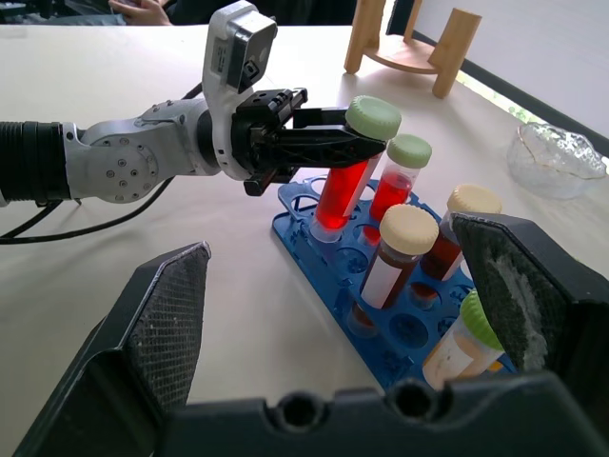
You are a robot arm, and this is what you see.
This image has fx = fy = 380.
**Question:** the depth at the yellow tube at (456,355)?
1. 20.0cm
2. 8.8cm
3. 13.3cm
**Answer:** 1

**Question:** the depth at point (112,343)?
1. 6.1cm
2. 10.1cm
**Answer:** 1

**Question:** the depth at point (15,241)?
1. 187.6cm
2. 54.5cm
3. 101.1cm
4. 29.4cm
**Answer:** 4

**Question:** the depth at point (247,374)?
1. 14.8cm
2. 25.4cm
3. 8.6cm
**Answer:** 2

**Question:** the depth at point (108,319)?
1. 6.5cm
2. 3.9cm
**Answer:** 1

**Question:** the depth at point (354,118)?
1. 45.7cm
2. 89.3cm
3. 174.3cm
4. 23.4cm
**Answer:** 4

